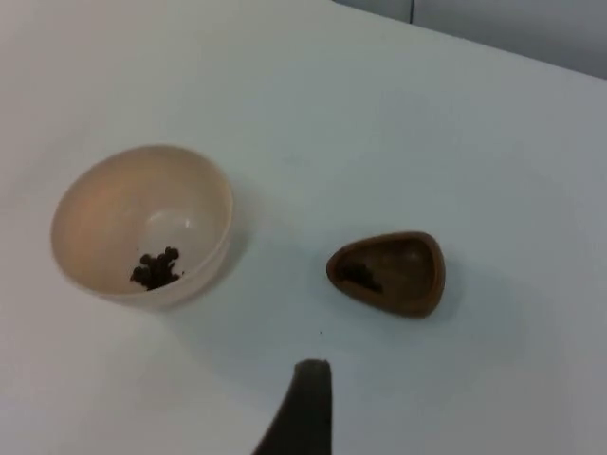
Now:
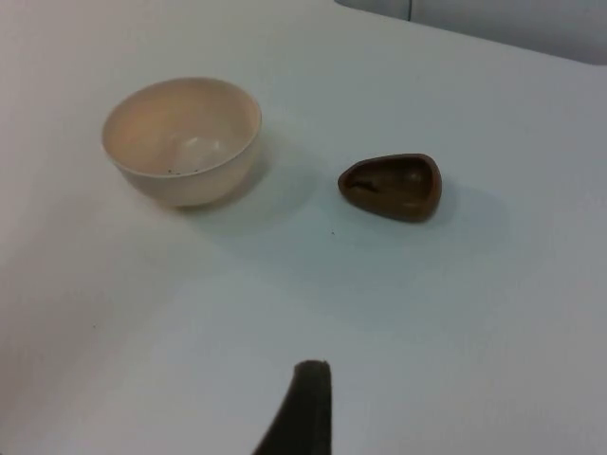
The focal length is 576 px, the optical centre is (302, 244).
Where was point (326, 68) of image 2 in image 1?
[310, 95]
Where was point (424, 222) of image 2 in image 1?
[426, 317]
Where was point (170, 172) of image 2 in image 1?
[135, 253]
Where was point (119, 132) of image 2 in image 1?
[70, 224]
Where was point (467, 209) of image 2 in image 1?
[475, 297]
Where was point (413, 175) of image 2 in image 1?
[413, 255]
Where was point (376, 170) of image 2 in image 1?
[369, 251]
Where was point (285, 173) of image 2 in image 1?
[267, 250]
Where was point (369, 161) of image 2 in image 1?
[361, 242]
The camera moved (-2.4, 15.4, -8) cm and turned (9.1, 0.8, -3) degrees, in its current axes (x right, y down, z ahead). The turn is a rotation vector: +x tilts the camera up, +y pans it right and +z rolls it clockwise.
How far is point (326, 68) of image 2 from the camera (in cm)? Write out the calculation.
In image 1: (310, 95)
Lens distortion: small
With the camera's turn undone = (310, 95) rotated by (-9.1, -0.8, 3) degrees = (307, 190)
Parallax in y = 190 − 68 = 122 px
Pixels from centre = 190 − 244 = -54 px
Depth = (focal length × move down − pixels from centre × move ahead) / parallax = (576 × 15.4 − (-54) × (-8)) / 122 = (8870.4 − 432) / 122 = 8438.4 / 122 = 69.2 cm
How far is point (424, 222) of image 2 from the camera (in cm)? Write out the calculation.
In image 1: (426, 317)
Lens distortion: small
With the camera's turn undone = (426, 317) rotated by (-9.1, -0.8, 3) degrees = (415, 419)
Parallax in y = 419 − 222 = 197 px
Pixels from centre = 419 − 244 = 175 px
Depth = (focal length × move down − pixels from centre × move ahead) / parallax = (576 × 15.4 − 175 × (-8)) / 197 = (8870.4 − (-1400)) / 197 = 10270.4 / 197 = 52.1 cm
